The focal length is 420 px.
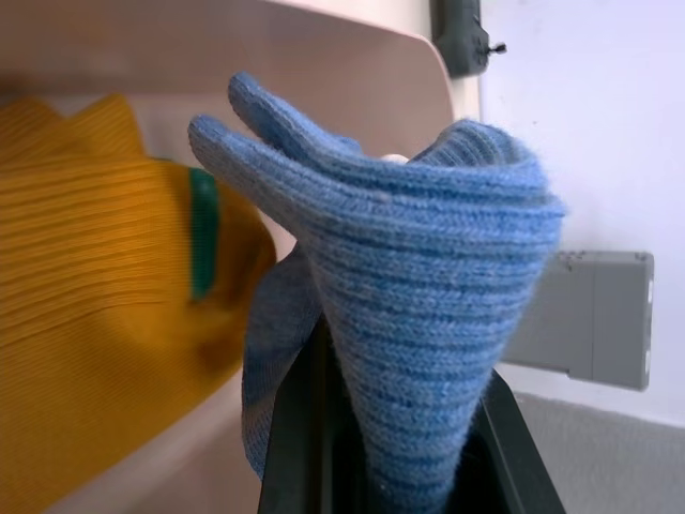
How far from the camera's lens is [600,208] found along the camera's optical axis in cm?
48.3

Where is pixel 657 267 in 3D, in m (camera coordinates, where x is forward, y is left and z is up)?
(0.468, -0.360, -0.013)

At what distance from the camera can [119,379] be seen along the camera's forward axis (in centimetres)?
12.4

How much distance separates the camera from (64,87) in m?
0.122

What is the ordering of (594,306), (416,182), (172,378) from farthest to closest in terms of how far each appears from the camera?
(594,306) > (172,378) > (416,182)

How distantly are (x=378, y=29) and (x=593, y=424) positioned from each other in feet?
1.829

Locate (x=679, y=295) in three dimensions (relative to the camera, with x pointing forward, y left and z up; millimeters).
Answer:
(463, -380, -44)

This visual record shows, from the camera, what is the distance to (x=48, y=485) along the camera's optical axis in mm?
117

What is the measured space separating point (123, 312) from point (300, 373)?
7.5 centimetres

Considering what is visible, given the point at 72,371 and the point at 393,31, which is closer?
the point at 72,371

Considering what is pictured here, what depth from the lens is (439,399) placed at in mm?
53

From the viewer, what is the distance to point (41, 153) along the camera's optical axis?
4.58 inches

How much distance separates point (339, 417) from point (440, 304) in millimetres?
23

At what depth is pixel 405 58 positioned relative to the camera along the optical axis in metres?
0.165

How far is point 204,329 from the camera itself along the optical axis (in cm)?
14.5

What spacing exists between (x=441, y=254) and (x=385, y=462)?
0.029m

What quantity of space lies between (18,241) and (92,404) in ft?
0.167

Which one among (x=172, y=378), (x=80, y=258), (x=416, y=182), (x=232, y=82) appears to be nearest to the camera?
(x=416, y=182)

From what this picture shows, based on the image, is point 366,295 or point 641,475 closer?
point 366,295

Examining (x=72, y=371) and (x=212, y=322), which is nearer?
(x=72, y=371)

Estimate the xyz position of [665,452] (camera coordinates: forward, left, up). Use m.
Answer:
(0.455, -0.358, -0.217)

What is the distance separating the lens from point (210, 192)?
14.3cm

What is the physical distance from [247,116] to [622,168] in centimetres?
51.4
